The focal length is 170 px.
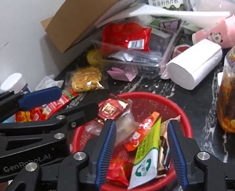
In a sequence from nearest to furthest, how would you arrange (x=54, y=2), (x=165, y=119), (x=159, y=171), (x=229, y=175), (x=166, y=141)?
(x=229, y=175), (x=159, y=171), (x=166, y=141), (x=165, y=119), (x=54, y=2)

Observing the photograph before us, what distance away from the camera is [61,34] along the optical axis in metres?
0.399

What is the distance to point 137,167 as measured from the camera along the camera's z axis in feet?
0.680

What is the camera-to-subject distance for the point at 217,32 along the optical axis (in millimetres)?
340

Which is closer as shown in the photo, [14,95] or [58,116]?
[58,116]

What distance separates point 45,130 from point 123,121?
0.167 meters

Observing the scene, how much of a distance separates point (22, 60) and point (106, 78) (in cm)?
26.3

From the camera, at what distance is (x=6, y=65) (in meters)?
0.391

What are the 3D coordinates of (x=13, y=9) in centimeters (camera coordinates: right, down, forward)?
(-30.4, -22.7, 35.5)

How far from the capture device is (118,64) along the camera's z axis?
1.371ft

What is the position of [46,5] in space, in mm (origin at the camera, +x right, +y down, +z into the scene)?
(-238, -278, 442)

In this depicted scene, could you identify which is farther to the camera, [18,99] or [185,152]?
[18,99]

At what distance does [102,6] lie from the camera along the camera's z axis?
1.034ft

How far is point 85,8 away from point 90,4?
1.7 cm

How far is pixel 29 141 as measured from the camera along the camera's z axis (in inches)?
3.82

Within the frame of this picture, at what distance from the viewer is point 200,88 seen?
337 millimetres

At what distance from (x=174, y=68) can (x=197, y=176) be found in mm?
304
